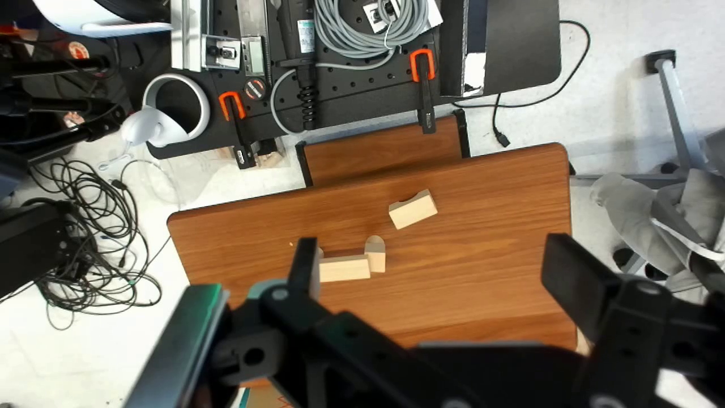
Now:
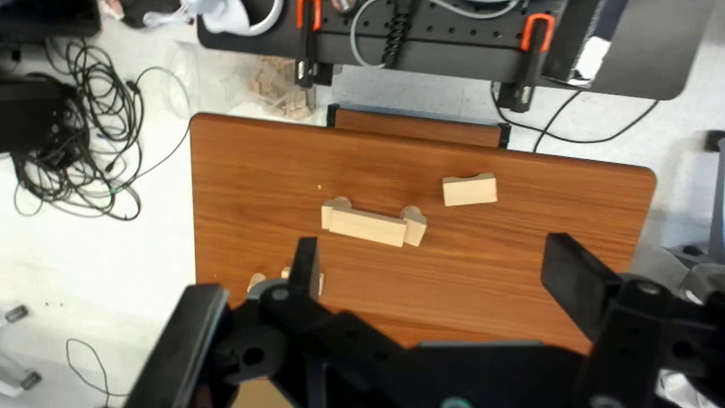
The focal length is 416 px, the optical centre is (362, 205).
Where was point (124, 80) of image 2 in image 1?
[110, 181]
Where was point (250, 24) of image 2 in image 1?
[187, 132]
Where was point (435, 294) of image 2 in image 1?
[420, 301]
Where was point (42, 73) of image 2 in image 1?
[36, 198]
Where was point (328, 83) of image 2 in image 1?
[274, 149]
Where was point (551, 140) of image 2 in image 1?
[505, 111]
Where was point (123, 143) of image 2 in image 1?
[127, 237]
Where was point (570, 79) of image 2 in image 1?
[463, 93]
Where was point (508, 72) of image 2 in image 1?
[413, 101]
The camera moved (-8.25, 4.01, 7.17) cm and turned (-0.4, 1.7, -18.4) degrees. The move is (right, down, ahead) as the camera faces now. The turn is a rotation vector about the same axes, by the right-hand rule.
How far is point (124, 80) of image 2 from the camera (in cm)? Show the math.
Same point in image 1: (110, 181)
Lens distortion: small
Without the rotation = (110, 181) rotated by (0.4, -1.7, 18.4) degrees = (114, 96)
Parallax in y = 96 − 80 = 16 px
Pixels from centre = 96 − 205 = -109 px
Depth = (focal length × move down − pixels from centre × move ahead) / parallax = (416 × 4.01 − (-109) × 7.17) / 16 = (1668.16 − (-781.53)) / 16 = 2449.69 / 16 = 153.1 cm
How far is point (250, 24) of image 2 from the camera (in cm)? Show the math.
Same point in image 1: (187, 132)
Lens distortion: small
Without the rotation = (187, 132) rotated by (0.4, -1.7, 18.4) degrees = (205, 74)
Parallax in y = 74 − 24 = 50 px
Pixels from centre = 74 − 205 = -131 px
Depth = (focal length × move down − pixels from centre × move ahead) / parallax = (416 × 4.01 − (-131) × 7.17) / 50 = (1668.16 − (-939.27)) / 50 = 2607.43 / 50 = 52.1 cm
